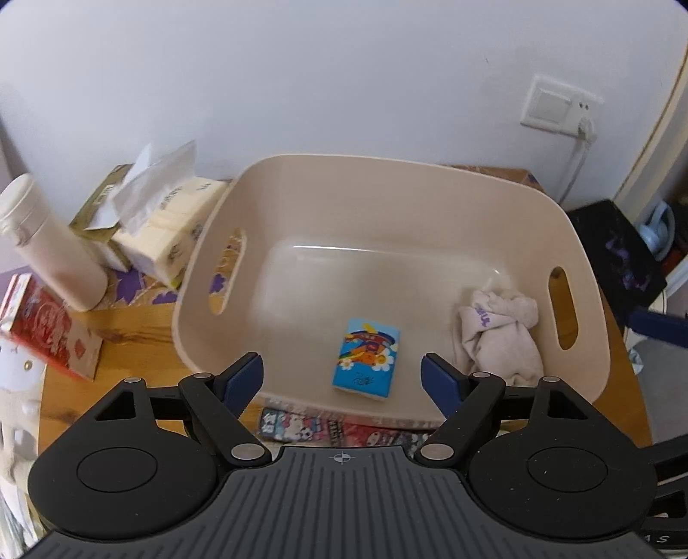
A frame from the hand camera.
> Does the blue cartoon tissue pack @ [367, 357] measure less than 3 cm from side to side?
no
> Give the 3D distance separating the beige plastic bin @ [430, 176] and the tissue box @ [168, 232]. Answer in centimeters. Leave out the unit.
25.7
